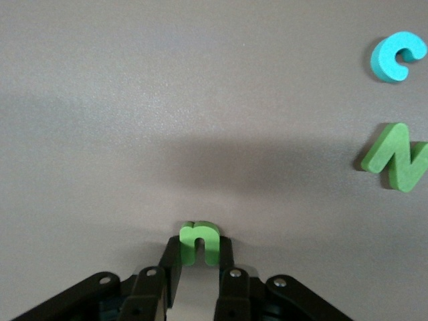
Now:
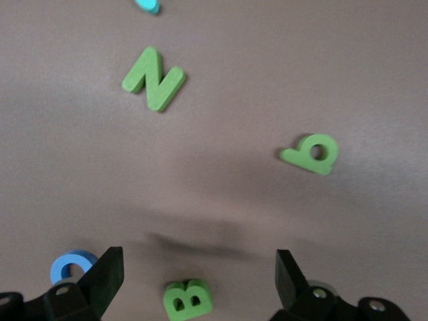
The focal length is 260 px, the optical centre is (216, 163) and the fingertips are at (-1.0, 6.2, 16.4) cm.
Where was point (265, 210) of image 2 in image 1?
out of view
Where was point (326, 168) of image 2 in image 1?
out of view
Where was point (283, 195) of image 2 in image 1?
out of view
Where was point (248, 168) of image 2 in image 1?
out of view
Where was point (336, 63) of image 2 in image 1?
out of view
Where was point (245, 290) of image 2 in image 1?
out of view
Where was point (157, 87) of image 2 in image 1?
[409, 167]
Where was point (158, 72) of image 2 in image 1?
[409, 150]
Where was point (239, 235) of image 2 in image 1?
out of view
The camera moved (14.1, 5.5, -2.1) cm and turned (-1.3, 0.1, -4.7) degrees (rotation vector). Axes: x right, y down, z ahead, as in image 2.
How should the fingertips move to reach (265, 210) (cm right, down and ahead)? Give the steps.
Match in image 1: out of view, so can't triangulate
Depth by eye ≈ 17.6 cm
Right of the camera = (x - centre x) × depth / focal length = (265 - 216) × 17.6 / 260 = 3.3 cm
Down from the camera = (y - centre y) × depth / focal length = (210 - 163) × 17.6 / 260 = 3.2 cm
From the fingertips = (right, down, depth) - fingertips = (3.3, 3.2, 17.6) - (-1.0, 6.2, 16.4) = (4.3, -3.0, 1.2) cm
Is that point where the fingertips would close? no
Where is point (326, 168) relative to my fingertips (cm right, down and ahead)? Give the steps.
Match in image 1: out of view, so can't triangulate
Depth by eye ≈ 16.5 cm
Right of the camera = (x - centre x) × depth / focal length = (326 - 216) × 16.5 / 260 = 7.0 cm
Down from the camera = (y - centre y) × depth / focal length = (168 - 163) × 16.5 / 260 = 0.3 cm
From the fingertips = (right, down, depth) - fingertips = (7.0, 0.3, 16.5) - (-1.0, 6.2, 16.4) = (8.0, -5.9, 0.1) cm
Is that point where the fingertips would close? no
